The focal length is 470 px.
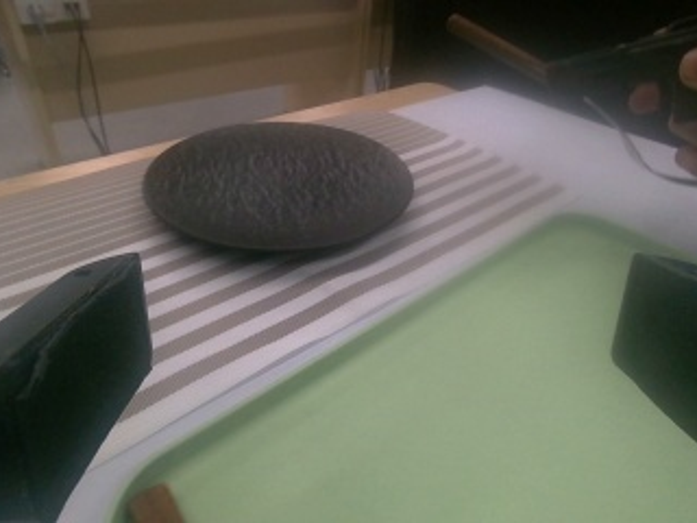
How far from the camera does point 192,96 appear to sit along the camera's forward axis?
1.533m

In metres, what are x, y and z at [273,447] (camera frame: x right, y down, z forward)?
(-0.033, 0.082, 0.206)

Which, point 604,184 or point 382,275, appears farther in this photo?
point 604,184

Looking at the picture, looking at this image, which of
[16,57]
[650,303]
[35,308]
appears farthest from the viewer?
[16,57]

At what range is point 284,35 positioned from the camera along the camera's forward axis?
1643mm

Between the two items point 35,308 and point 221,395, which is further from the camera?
point 221,395

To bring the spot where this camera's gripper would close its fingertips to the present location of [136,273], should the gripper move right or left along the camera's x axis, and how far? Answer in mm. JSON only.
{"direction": "left", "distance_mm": 44}

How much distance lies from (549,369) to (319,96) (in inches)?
69.48

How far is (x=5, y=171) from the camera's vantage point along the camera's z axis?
1.762 metres

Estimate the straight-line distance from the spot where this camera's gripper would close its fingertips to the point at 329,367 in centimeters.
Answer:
13.6

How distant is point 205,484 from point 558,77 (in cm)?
30.4

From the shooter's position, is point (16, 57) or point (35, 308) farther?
point (16, 57)

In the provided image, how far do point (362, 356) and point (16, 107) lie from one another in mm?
2748

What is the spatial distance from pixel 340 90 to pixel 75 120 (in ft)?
3.222

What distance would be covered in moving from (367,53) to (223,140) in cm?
157.1

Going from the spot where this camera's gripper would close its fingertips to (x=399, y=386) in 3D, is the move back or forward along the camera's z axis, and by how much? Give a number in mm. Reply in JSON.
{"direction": "forward", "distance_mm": 125}

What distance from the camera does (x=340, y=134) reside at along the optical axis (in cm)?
44.0

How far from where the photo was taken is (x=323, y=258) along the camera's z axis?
0.323 m

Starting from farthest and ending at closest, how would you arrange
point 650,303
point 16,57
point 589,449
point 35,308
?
point 16,57 > point 589,449 > point 650,303 > point 35,308

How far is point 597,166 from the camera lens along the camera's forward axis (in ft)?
1.578

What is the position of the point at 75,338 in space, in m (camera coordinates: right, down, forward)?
(-0.039, 0.011, 0.065)

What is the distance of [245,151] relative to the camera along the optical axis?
1.377 feet

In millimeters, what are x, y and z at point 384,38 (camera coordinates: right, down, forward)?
(132, -832, 1758)

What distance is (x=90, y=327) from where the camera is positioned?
2.70 inches

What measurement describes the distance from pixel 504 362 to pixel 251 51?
160.1 centimetres

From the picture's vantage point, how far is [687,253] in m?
0.358

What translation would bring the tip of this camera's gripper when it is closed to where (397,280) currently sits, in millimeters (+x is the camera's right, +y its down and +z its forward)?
(26, 6, 197)
